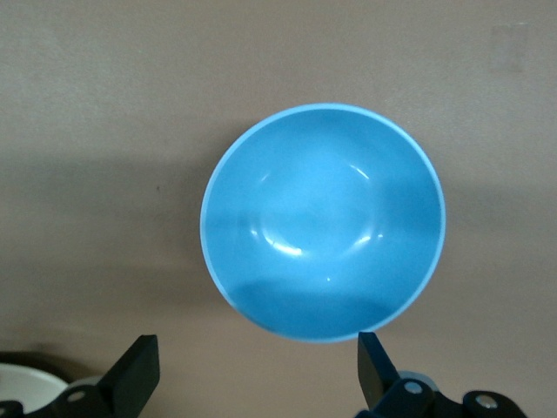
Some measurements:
Operator: From the wrist cam's point of view, where is the blue bowl at (324, 223) relative to the gripper's aim, horizontally and vertically (inches)? Format: JSON Positive means right and up.
Robot: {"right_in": 1.6, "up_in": 1.9}
